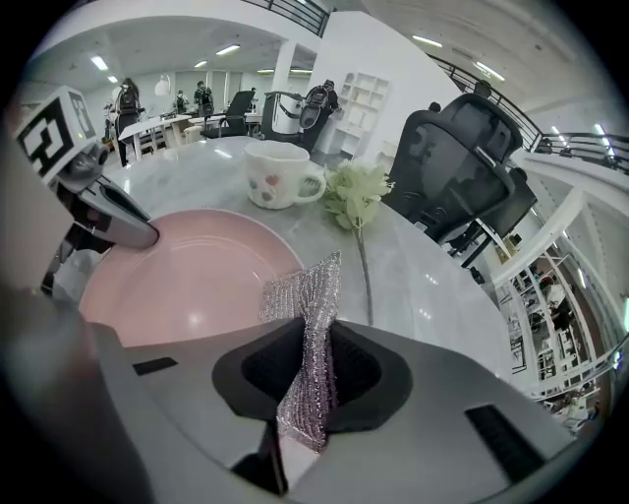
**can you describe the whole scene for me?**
a gripper is holding a sparkly silver piece of material above a round, marble-look table with a pink plate, a white mug and a pale green flower on it. another gripper with a marker cube reaches in from the left. behind the table there's a bright, open office with black chairs, white shelves and a few people in the distance.

**Is the spot at pixel (361, 185) more than 5 inches from where the picture was taken?**
Yes

**What is the depth value of the spot at pixel (408, 265), in inches? Tell me briefly.**
Roughly 9.3 inches.

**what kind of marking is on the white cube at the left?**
a black and white square marker

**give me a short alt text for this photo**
a gripper holds a shiny silver cloth over a marble-look table with a pink plate, a mug and a pale green flower.

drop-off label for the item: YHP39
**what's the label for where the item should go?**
it should go to the spot labelled YHP39.

